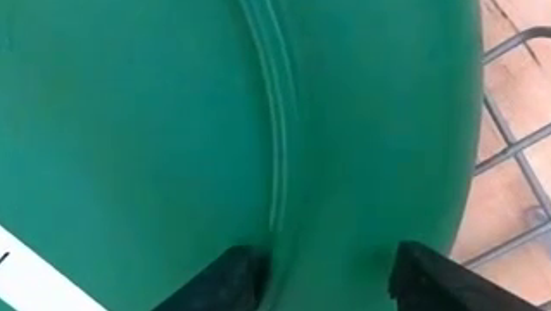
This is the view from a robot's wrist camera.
- distance camera the point at (522,308)
(Unit: centimetres)
- around 7.5 centimetres
- depth of the point at (126,85)
(Unit: centimetres)
- around 11.5 centimetres
- Give the depth of the point at (354,54) relative to the camera. (Unit: centimetres)
- around 10.5 centimetres
- From the camera's point of view, is the point at (278,187) more than 19 centimetres away? True or false?
- false
- distance from camera to the point at (190,203), in centimetres?
- around 12.0 centimetres
- I'd like to know the distance between the point at (126,85) and the point at (37,223). (Unit: centimetres)
- around 3.8 centimetres
- I'd like to know the distance between the point at (278,187) and the point at (436,222). (Unit: centimetres)
- around 3.3 centimetres
- In three-dimensional space, how far apart are the point at (354,54) and the point at (190,203), in centimetres?
- around 4.6 centimetres
